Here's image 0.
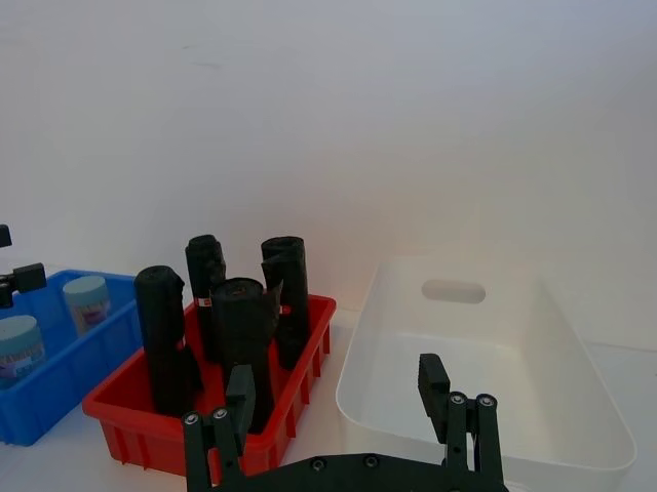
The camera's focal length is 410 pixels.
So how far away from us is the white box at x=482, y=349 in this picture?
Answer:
508 mm.
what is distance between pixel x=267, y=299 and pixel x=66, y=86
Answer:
528 mm.
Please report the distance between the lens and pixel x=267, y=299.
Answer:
339 mm.
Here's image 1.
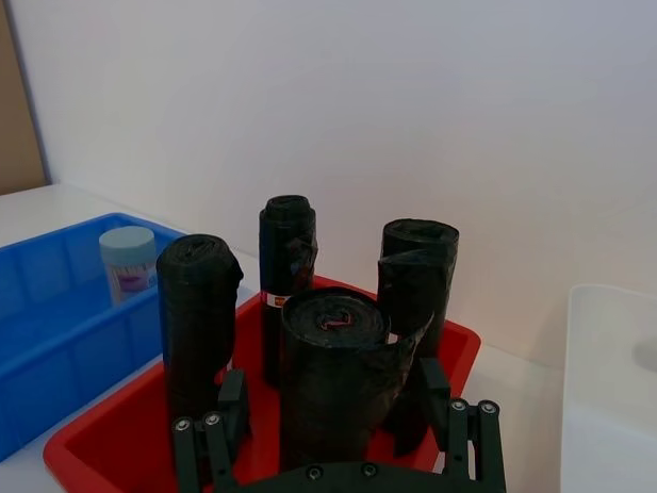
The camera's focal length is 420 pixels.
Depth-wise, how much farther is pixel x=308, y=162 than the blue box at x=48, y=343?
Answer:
182 mm.
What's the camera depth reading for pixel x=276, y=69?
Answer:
442 mm.
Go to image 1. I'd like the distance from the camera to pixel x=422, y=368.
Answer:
176 mm.
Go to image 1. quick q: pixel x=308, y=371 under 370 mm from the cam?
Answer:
Yes.
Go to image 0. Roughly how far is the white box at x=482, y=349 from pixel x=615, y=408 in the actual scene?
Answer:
234 mm.
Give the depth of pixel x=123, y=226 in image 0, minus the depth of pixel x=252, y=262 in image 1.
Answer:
140 mm.
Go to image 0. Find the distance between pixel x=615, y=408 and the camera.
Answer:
275 mm.
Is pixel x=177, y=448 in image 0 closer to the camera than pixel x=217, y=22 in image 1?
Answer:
Yes.
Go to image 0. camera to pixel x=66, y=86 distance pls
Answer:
612 mm.
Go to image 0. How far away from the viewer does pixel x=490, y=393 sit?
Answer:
442 mm.
